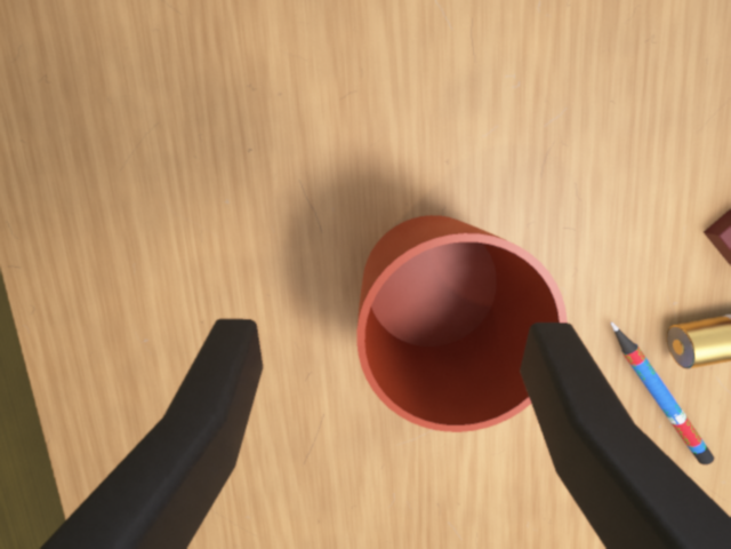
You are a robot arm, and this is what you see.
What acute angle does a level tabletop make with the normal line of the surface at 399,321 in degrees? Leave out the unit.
90
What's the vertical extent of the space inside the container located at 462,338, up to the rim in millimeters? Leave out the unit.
79
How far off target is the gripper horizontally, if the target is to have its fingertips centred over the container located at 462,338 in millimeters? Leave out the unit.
48
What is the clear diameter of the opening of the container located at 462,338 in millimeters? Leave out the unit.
81
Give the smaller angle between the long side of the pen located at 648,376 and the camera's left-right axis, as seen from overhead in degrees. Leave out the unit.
52
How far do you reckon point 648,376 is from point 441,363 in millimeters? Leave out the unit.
131
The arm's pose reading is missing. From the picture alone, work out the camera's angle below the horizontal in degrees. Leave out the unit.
75
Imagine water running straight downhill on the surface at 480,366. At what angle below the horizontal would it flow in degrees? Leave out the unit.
87
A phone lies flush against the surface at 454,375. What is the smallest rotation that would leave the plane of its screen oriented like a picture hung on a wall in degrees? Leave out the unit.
3
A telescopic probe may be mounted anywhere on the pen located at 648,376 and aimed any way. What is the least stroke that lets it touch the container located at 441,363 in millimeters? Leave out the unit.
69
